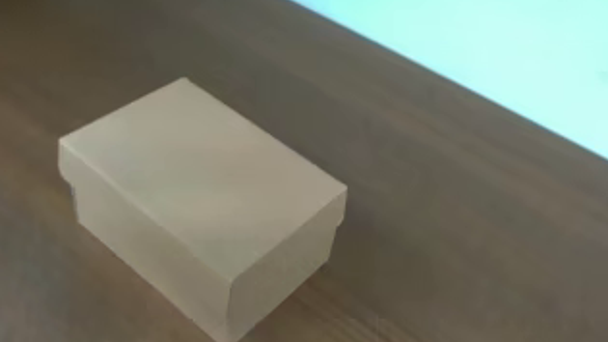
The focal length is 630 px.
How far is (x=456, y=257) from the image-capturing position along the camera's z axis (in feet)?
2.000

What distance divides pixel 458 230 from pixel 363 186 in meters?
0.108

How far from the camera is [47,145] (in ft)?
2.110

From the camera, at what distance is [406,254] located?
605 mm

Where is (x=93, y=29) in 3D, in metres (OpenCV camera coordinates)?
(-0.270, -0.181, 0.807)

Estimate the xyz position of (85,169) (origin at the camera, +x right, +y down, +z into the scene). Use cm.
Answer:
(-17.3, -0.2, 49.9)

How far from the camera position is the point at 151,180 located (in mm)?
489

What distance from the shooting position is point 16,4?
2.697 feet

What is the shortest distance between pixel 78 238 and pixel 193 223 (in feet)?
0.523

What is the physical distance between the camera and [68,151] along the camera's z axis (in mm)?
505

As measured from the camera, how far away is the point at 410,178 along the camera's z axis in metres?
0.683

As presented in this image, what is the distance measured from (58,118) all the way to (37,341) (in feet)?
0.890

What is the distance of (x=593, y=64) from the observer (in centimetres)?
71.3

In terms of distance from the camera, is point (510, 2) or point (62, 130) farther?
point (510, 2)

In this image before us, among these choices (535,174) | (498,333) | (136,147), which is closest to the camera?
(136,147)

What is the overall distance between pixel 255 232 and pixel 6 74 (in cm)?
42.5

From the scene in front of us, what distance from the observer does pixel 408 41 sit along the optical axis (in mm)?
846

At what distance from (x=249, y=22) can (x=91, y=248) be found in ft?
1.418

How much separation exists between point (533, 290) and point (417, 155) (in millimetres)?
200

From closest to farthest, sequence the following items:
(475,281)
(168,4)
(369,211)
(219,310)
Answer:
(219,310), (475,281), (369,211), (168,4)

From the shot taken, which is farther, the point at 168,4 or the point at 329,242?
the point at 168,4

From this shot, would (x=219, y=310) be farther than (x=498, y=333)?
No

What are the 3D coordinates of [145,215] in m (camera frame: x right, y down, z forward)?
(-0.118, 0.033, 0.469)
